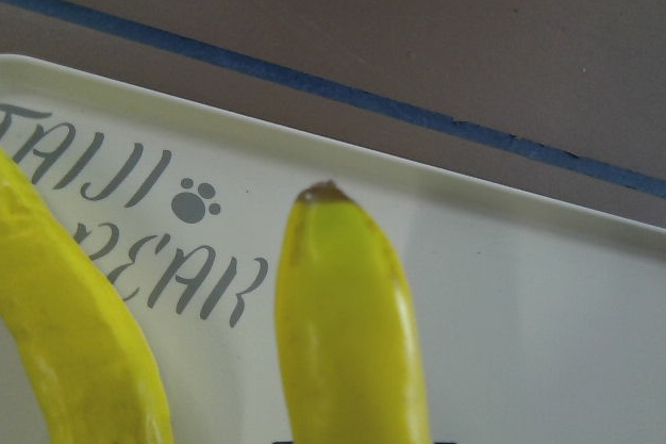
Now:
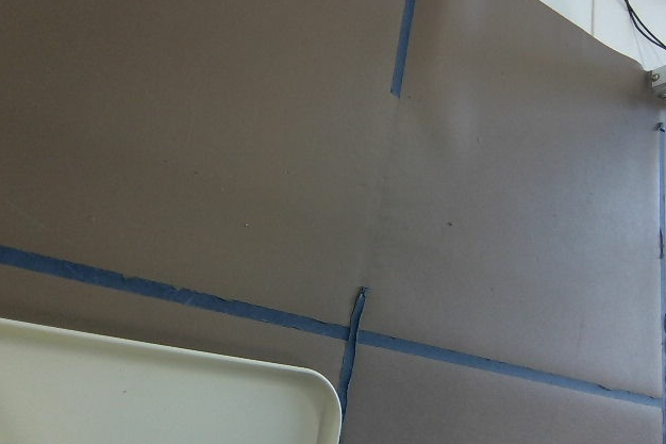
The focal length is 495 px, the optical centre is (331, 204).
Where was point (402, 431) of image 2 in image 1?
out of view
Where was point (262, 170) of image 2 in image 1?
[589, 10]
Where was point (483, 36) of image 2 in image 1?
out of view
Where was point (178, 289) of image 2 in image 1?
[517, 139]
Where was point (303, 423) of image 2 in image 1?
out of view
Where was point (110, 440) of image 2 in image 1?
[469, 313]
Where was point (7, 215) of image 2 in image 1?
[326, 48]
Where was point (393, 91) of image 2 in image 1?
out of view
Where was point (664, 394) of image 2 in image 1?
out of view
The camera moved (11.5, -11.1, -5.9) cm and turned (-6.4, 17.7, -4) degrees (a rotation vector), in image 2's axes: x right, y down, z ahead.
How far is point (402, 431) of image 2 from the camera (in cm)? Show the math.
Match in image 1: out of view, so can't triangulate
Depth by eye: about 37.7 cm
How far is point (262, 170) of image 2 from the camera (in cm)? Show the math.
Match in image 1: (589, 10)
Lens distortion: small
With the camera's turn undone = (589, 10) rotated by (6.4, -17.7, 4) degrees = (437, -19)
Shift in y = -19 - 170 = -189 px
Pixels from centre = -19 - 204 = -223 px
Depth = (focal length * move down - pixels from centre * move ahead) / shift = (495 * (-11.1) - (-223) * (-5.9)) / (-189) = (-5494.5 - 1315.7) / (-189) = -6810.2 / (-189) = 36.0 cm
